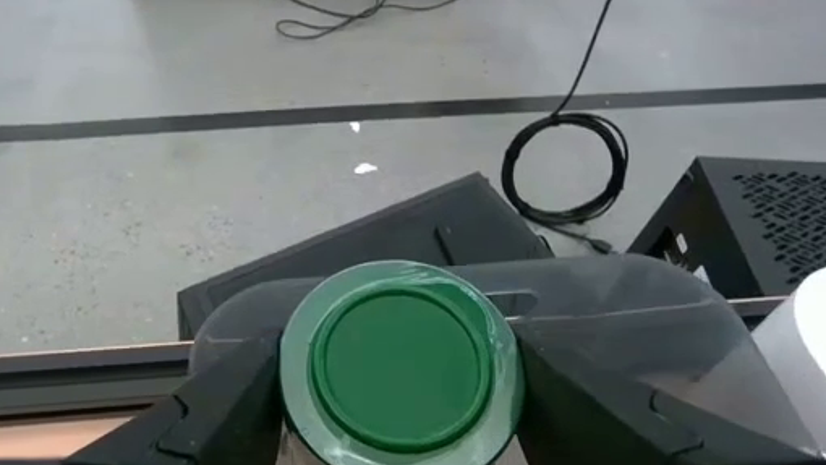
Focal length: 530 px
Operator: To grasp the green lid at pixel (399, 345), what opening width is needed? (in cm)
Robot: About 3.0 centimeters, judging by the image.
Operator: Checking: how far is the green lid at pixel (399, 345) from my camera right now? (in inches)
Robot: It's 3.6 inches away.
